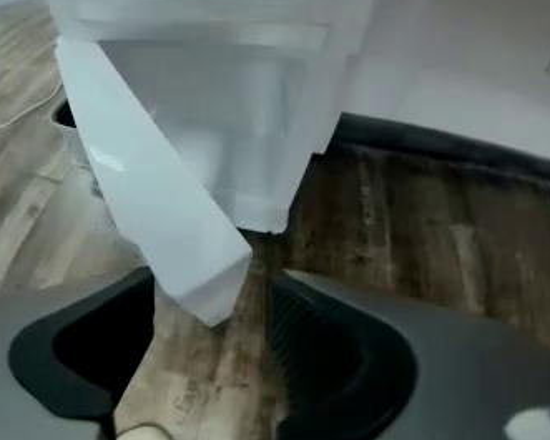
Question: What's the z-distance of the spot at (321, 181) from the camera?
Answer: 595 mm

Question: Estimate how far from the lens the spot at (328, 239) is.
Answer: 539 mm

Question: Give me the range from the camera to the spot at (93, 266).
Answer: 427 mm

Question: I'd like to know the distance between the spot at (93, 266) and the spot at (387, 263).
Answer: 585 mm

Question: In this picture, how far from the camera is the spot at (47, 193)?
Answer: 453 mm

Question: Who's closer to the camera, the spot at (125, 261) or the spot at (409, 279)?
Answer: The spot at (125, 261)

